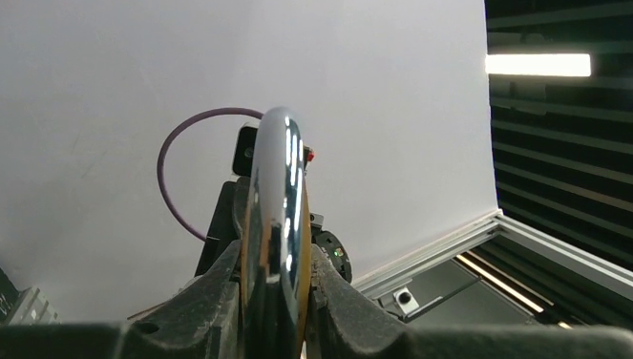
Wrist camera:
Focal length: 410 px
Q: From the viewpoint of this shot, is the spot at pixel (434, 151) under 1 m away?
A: Yes
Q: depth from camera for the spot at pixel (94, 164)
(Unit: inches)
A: 25.6 in or so.
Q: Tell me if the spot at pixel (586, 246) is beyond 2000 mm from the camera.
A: Yes
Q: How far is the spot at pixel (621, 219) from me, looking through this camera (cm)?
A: Estimated at 249.6 cm.
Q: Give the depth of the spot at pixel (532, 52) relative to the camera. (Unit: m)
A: The spot at pixel (532, 52) sits about 2.240 m away.
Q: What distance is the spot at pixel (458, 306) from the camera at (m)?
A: I'd say 3.538 m.
